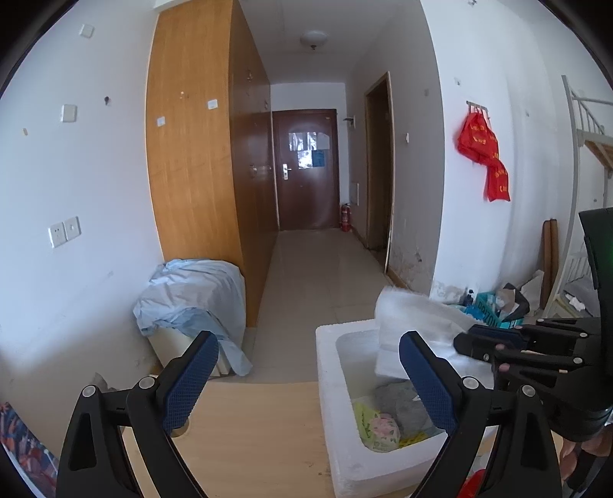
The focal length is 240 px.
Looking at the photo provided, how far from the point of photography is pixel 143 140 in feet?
3.48

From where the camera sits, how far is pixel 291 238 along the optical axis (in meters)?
3.52

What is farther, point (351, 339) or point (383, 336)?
point (351, 339)

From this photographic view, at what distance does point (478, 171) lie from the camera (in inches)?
45.62

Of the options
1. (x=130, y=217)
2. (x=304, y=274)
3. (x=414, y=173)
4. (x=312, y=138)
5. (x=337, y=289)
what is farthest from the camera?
(x=312, y=138)

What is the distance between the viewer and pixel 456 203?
1.25 m

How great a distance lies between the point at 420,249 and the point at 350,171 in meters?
2.29

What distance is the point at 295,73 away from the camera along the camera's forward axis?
8.456ft

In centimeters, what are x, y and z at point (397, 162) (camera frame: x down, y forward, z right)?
(-91.7, 182.0, 78.7)

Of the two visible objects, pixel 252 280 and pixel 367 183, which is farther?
pixel 367 183

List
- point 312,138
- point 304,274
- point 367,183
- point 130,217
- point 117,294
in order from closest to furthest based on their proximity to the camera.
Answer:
1. point 117,294
2. point 130,217
3. point 304,274
4. point 367,183
5. point 312,138

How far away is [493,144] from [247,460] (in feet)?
5.78

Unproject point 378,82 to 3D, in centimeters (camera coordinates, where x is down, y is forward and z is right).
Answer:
(-184.9, 175.3, 71.2)

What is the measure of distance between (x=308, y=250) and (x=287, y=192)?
1.25 meters

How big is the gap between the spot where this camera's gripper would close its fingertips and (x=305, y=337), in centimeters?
150.1

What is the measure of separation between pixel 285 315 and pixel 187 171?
125.4 cm

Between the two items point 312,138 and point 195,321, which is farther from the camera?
point 312,138

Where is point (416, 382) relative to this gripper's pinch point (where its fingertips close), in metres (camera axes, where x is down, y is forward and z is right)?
(0.017, -0.041, 0.049)

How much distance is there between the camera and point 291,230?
394.0 centimetres

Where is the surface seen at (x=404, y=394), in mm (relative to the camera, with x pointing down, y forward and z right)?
(170, 262, 128)

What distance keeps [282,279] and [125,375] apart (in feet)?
5.59

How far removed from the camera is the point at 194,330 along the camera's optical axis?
1.04m

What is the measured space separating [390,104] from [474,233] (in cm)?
133.8

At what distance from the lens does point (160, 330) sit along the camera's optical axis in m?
1.04

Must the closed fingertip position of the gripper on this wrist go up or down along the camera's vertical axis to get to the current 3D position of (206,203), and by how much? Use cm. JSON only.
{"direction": "up", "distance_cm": 41.7}

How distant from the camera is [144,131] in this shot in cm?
105.1

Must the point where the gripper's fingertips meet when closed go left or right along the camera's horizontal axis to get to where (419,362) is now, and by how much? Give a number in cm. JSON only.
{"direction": "right", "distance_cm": 5.0}
